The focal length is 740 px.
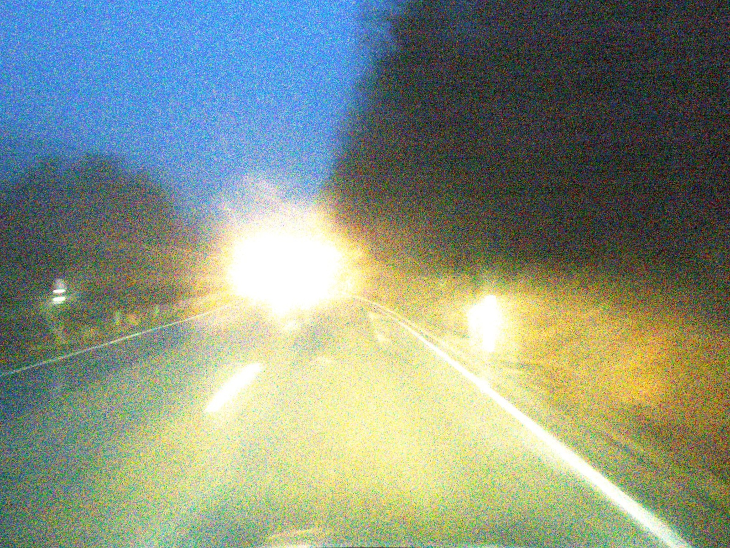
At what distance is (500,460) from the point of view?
243 inches

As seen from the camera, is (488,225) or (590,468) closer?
(590,468)

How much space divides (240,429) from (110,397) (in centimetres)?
250

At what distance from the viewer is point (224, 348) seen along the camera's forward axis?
14412mm

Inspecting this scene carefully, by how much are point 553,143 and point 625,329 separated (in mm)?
10525

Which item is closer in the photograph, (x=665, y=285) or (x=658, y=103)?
(x=665, y=285)

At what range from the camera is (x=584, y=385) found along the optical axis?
10.0 m

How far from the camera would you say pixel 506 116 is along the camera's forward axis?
26.5 metres

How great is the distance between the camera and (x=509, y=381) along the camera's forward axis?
10.3 meters

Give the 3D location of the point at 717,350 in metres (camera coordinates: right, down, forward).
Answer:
(4.29, 0.89, 8.97)

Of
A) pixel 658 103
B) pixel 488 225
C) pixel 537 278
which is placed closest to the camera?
pixel 658 103

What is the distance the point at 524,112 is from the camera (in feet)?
78.0

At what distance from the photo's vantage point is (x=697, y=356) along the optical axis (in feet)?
30.0

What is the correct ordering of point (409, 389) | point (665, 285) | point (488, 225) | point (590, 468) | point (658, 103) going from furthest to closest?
point (488, 225) > point (658, 103) > point (665, 285) > point (409, 389) > point (590, 468)

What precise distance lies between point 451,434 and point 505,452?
731mm

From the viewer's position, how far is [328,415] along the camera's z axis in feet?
25.6

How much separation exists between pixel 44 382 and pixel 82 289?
20.1ft

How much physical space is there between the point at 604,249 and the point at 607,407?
10.1 m

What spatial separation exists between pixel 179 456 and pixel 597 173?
1440 centimetres

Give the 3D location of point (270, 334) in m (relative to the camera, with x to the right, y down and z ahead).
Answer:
(-2.25, 1.36, 17.45)

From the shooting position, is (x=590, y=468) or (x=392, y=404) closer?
(x=590, y=468)

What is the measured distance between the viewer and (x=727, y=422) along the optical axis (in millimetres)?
7094

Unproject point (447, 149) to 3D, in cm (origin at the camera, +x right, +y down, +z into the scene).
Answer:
(379, -548, 3393)
